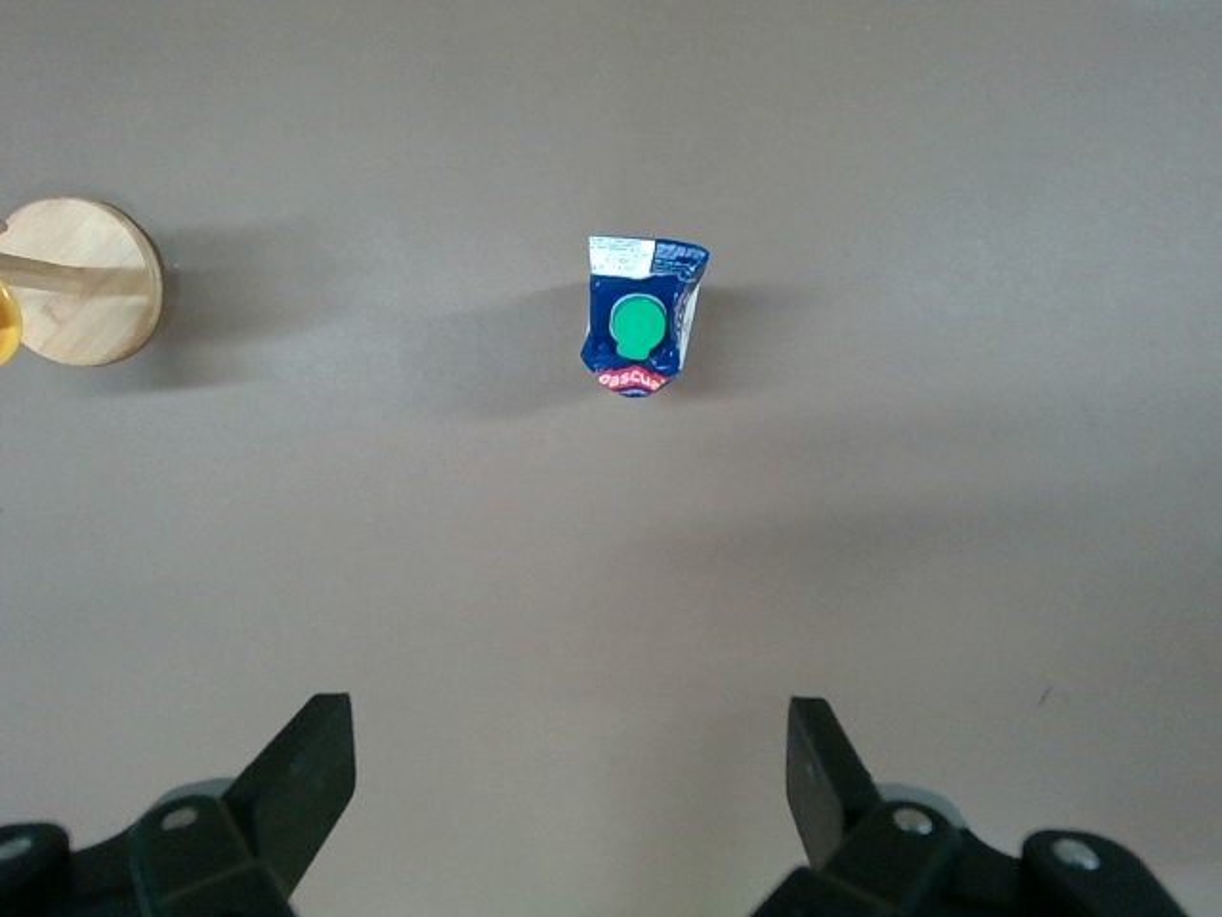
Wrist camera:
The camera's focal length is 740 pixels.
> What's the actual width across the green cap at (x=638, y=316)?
Approx. 3 centimeters
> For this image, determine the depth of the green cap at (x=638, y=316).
Approx. 42 centimeters
